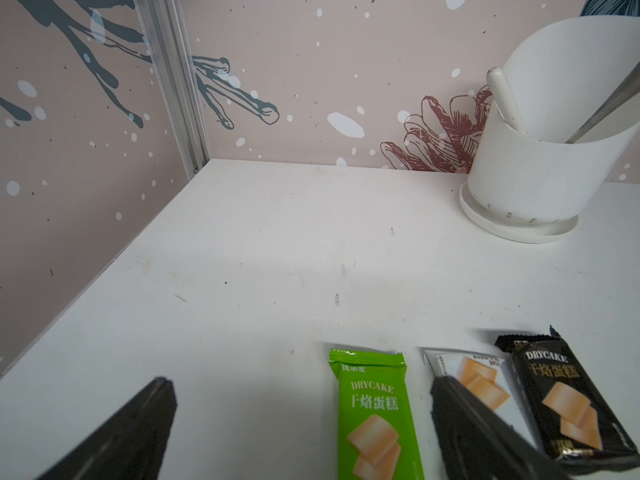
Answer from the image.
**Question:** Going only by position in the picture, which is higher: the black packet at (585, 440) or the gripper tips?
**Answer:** The gripper tips.

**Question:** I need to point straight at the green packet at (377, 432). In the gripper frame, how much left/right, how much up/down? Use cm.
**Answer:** 4.2 cm to the right; 7.8 cm down.

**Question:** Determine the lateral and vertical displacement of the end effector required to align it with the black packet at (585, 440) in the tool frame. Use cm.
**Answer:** 15.8 cm to the right; 7.8 cm down.

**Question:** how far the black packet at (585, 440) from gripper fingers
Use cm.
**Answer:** 17.8 cm.

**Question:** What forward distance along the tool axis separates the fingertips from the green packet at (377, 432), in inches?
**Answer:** 1.1 in.

